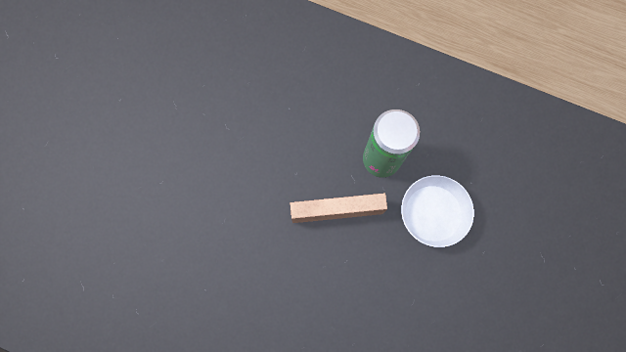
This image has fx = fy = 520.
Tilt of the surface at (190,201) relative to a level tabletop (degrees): 0
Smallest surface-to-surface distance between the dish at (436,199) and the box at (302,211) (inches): 0.8
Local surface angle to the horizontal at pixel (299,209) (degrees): 0
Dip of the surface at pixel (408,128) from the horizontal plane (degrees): 0
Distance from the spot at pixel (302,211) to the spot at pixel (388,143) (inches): 5.8
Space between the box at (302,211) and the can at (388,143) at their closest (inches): 1.2
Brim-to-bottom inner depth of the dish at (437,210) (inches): 1.0
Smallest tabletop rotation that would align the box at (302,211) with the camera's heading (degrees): 83
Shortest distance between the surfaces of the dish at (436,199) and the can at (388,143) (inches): 1.1
